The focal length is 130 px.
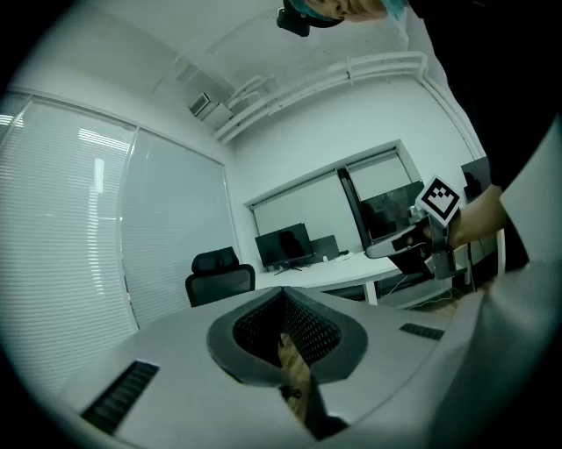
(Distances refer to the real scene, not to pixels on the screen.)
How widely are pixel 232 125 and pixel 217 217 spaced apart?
1.403 metres

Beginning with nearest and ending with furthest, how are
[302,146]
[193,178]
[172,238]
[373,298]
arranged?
[373,298] < [172,238] < [193,178] < [302,146]

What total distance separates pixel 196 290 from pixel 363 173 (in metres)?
2.138

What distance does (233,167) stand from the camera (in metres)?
2.050

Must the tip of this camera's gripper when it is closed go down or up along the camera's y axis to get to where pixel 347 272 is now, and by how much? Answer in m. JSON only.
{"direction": "down", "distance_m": 0.308}

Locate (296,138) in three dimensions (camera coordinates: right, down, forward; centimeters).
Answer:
(23.3, -118.1, 171.9)

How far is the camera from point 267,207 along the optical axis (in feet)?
6.587

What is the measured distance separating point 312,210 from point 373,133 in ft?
4.201

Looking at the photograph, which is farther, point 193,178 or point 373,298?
point 193,178

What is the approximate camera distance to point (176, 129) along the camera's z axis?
115.7 centimetres

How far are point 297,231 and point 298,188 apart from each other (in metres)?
0.708

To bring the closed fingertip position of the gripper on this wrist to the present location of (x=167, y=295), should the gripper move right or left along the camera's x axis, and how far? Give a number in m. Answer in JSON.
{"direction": "left", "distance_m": 0.836}

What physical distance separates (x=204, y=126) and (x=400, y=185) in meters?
2.872

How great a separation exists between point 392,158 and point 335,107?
1.089m

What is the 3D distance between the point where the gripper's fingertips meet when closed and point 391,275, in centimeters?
89.2

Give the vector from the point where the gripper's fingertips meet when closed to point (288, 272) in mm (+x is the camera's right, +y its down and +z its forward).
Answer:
(85, 510, 1304)

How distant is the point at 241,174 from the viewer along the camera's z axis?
207.5 cm

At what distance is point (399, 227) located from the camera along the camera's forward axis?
0.952 m

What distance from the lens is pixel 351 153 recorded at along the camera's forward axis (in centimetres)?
138.9

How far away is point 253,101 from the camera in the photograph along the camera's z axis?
1.677 metres

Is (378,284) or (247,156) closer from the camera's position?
(378,284)

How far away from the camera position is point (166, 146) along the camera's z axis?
1.032 m

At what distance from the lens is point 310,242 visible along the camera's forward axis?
133.0cm

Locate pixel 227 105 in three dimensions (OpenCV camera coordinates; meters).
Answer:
(-0.788, -1.756, 1.558)

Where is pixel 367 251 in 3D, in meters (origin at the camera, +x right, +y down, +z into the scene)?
(0.164, 0.056, 0.221)

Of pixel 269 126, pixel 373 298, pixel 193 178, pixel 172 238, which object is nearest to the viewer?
pixel 373 298

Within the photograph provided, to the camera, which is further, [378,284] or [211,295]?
[378,284]
